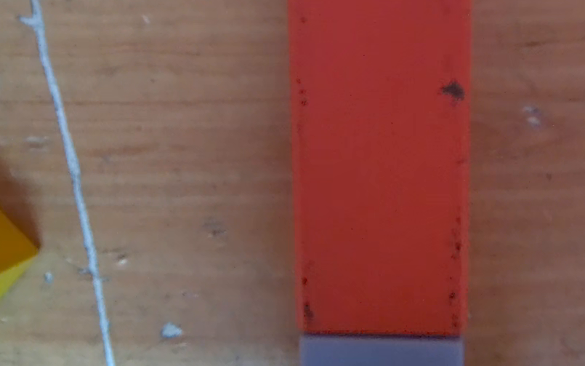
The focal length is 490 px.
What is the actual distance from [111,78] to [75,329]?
0.052 m

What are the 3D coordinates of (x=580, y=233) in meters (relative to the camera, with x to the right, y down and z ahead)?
(0.056, 0.009, 0.088)

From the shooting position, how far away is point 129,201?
110mm

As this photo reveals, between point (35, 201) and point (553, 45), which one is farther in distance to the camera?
point (35, 201)

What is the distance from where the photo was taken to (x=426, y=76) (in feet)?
0.238

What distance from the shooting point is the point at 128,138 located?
108 mm

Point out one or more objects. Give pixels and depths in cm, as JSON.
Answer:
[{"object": "red block", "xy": [378, 140], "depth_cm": 7.6}]

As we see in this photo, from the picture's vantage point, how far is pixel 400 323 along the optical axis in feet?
0.266

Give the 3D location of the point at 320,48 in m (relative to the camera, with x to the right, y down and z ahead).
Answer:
(0.005, -0.020, 0.076)

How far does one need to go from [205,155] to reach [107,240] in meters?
0.028

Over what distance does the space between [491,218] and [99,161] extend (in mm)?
81

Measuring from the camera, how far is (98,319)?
11.7cm

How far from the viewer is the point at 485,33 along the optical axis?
3.36 inches

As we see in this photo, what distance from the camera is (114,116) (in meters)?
0.108

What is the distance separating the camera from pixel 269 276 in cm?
10.5

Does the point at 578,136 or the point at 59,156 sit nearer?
the point at 578,136

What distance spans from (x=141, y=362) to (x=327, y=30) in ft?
0.262
